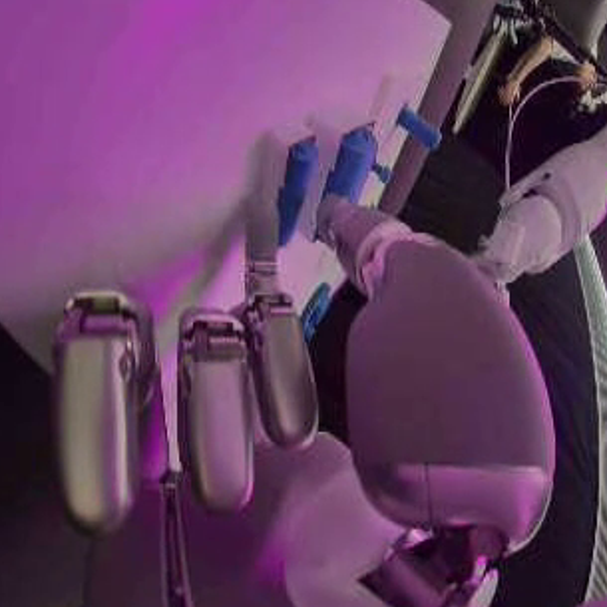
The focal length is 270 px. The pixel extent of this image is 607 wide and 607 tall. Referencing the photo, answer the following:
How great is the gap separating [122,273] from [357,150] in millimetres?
115

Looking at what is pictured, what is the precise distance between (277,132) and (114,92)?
0.239 ft

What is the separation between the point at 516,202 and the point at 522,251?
0.211 feet

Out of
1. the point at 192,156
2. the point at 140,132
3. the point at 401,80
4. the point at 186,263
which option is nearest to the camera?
the point at 140,132

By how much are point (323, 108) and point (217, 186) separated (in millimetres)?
68

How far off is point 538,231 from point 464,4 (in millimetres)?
258

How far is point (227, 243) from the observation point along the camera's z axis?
12.6 centimetres

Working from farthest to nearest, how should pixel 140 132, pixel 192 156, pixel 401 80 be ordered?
pixel 401 80, pixel 192 156, pixel 140 132

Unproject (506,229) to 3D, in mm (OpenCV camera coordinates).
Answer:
(279, -77, 299)

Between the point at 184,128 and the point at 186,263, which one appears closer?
the point at 184,128

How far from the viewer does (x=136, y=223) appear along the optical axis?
0.251 ft

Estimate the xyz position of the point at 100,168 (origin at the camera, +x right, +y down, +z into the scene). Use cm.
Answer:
(-5.5, -2.8, 5.6)

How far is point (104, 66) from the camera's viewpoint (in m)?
0.042

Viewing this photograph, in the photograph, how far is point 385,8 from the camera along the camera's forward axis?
0.109m

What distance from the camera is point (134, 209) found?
0.239ft

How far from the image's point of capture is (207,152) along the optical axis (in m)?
0.085

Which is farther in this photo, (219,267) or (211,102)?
(219,267)

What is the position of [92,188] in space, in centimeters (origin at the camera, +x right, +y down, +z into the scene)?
(-5.8, -2.4, 5.7)

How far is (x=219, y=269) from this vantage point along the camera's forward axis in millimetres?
133

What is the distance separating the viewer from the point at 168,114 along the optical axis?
0.211 ft

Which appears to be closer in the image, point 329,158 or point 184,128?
point 184,128

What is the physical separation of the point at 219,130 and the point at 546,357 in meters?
1.865

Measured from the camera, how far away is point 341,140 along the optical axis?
0.124 m
